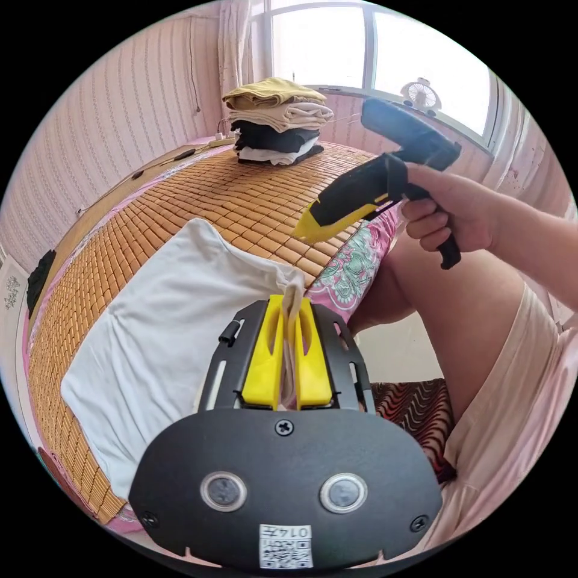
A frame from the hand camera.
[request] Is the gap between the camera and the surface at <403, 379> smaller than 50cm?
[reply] nope
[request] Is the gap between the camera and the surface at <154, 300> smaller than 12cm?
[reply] nope
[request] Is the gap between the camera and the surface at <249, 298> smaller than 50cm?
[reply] yep
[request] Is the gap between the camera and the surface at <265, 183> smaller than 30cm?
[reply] nope
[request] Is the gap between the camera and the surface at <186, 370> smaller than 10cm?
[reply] nope
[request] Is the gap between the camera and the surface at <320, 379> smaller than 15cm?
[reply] yep
